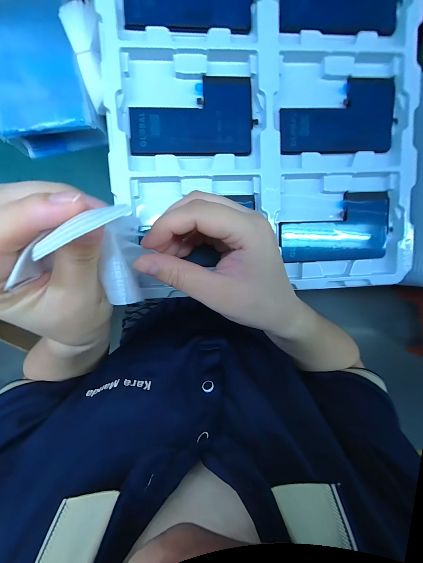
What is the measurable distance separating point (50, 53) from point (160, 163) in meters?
0.264

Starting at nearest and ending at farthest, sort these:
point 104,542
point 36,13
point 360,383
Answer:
point 104,542
point 360,383
point 36,13

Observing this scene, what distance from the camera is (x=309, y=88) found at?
8.16 inches

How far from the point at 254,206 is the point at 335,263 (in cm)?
10.5

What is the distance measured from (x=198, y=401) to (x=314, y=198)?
0.746ft

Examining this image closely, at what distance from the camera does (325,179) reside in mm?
212

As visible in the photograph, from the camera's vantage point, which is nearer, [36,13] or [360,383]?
[360,383]

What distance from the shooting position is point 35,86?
28.8cm

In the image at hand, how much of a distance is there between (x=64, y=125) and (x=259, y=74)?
0.853 ft

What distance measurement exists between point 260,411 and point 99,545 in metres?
0.133

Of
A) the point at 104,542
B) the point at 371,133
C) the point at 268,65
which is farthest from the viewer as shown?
the point at 371,133

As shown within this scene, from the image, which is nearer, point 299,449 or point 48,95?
point 299,449

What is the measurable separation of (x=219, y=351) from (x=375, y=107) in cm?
29.3

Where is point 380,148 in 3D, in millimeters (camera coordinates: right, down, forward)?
(165, -129, 217)

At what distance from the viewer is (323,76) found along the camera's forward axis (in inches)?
8.13

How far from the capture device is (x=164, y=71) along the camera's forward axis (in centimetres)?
19.5

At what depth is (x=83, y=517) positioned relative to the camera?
5.18 inches

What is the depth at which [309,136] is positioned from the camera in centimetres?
20.9

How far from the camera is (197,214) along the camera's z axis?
0.428 ft

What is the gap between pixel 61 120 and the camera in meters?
0.295

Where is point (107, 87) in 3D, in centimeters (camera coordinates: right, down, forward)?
(-8.7, -16.1, 18.5)

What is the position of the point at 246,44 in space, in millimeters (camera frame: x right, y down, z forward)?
(30, -206, 193)
